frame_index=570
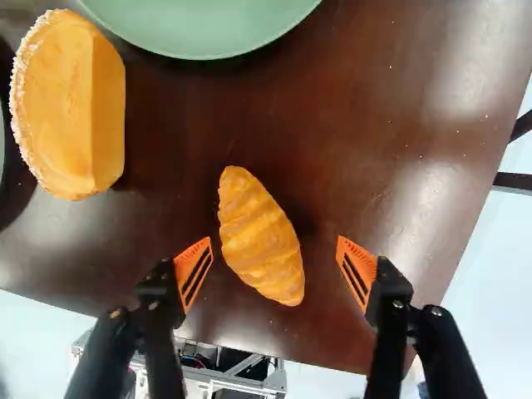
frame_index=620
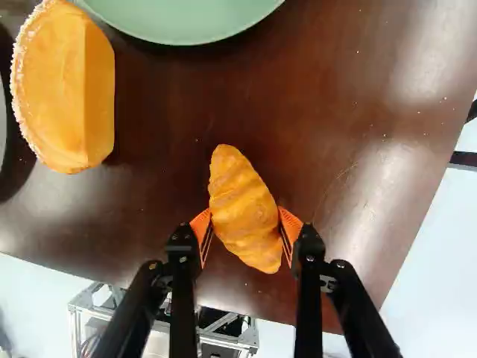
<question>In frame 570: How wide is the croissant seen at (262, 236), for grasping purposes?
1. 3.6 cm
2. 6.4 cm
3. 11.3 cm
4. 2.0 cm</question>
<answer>2</answer>
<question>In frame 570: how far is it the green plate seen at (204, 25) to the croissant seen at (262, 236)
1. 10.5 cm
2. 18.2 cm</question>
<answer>2</answer>
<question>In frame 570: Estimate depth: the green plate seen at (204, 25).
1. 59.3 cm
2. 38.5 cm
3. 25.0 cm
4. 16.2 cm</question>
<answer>4</answer>
